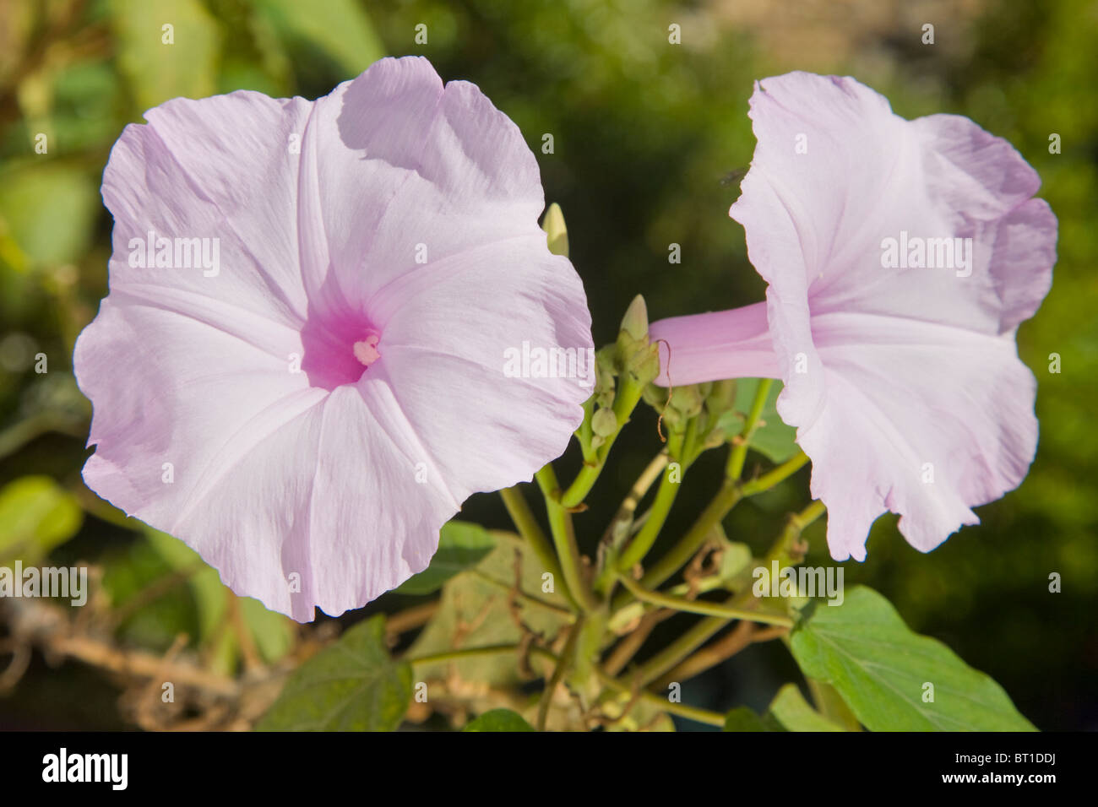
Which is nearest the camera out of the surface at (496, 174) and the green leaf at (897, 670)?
The surface at (496, 174).
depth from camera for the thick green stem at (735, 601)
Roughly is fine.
0.25 metres.
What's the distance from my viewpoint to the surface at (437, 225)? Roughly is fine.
0.21 metres.
